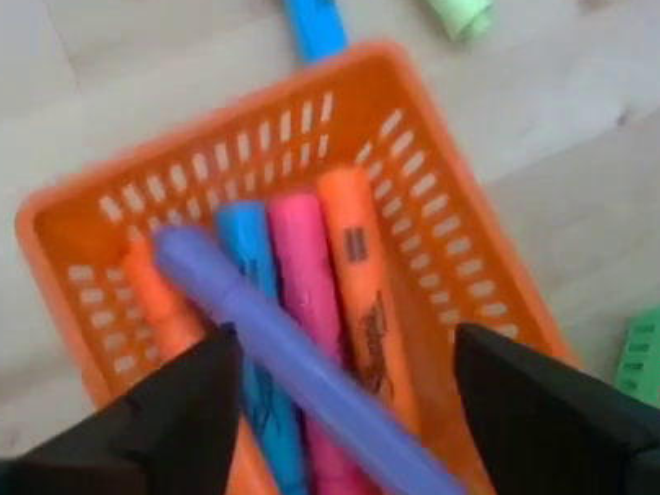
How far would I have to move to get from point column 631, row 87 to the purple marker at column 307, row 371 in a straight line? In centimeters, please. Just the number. 18.2
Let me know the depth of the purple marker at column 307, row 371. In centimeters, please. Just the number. 15.0
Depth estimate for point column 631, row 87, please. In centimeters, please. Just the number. 22.6
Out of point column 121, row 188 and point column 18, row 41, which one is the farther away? point column 18, row 41
